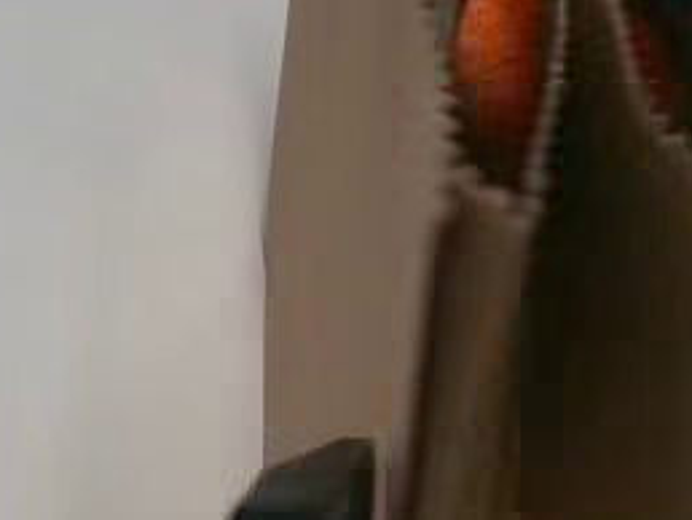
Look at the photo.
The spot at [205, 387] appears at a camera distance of 24.9 centimeters.
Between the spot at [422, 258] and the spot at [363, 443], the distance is 2.6 centimeters.
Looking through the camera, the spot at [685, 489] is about 8.1 centimeters away.
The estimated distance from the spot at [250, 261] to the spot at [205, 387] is 4.4 centimeters.
